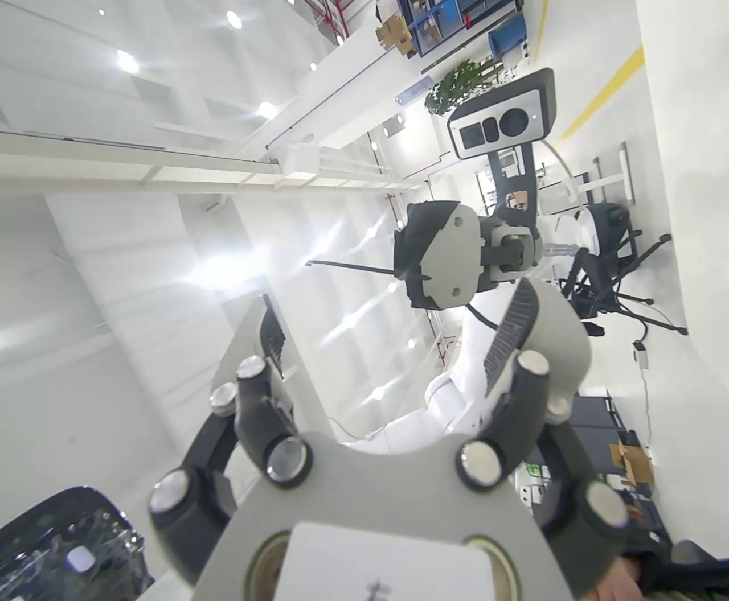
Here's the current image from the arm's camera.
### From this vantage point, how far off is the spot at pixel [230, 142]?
442 centimeters

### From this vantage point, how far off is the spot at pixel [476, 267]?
15 centimeters

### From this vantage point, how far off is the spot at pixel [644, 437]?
311 centimeters

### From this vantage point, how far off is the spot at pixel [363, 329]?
596 centimeters

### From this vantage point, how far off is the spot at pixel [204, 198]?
437 centimeters

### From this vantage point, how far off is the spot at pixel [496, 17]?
379 centimeters

